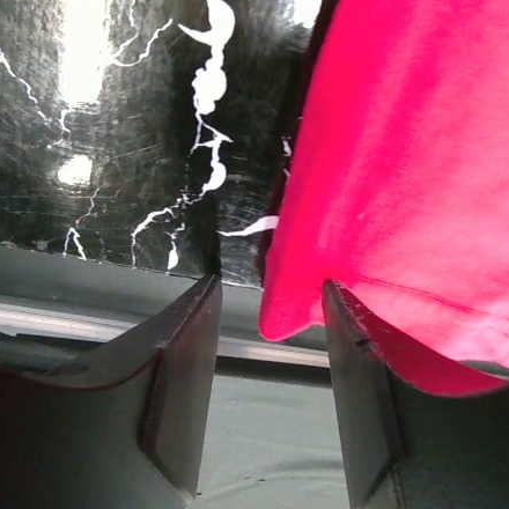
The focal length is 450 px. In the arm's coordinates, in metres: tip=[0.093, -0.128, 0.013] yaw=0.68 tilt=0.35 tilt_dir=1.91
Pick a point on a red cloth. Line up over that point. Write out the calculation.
Red cloth: at (466, 187)
Spot straight below the gripper: (271, 294)
Offset right in the picture: about 0.061 m
Offset up in the picture: about 0.034 m
Picture right, in the arm's axes = (cos(yaw), sin(yaw)) = (cos(0.68), sin(0.68)) = (0.778, 0.629)
Picture up, in the arm's axes = (-sin(yaw), cos(yaw)) = (-0.629, 0.778)
Move = offset right * picture right + offset up * picture up = 0.061 * (0.778, 0.629) + 0.034 * (-0.629, 0.778) = (0.026, 0.065) m
New position = tip + move = (0.093, -0.128) + (0.026, 0.065) = (0.119, -0.063) m
Distance to move = sqrt(0.026^2 + 0.065^2) = 0.070 m
Lined up before the move (within 0.02 m)? 0.070 >= 0.02, so no
